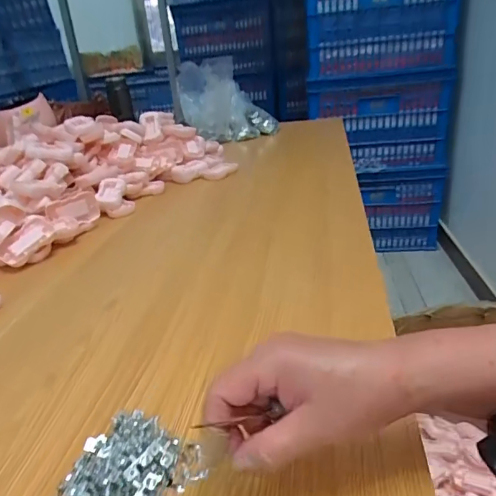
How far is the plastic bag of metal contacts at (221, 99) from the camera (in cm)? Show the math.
Endpoints: (185, 120), (277, 120)
True size ~ 29.9 cm
Size in the image = 277 - 185 = 92 px
Focal length ~ 440 px
Distance = focal length * true size / size in the image = 440 * 29.9 / 92 = 143.0 cm
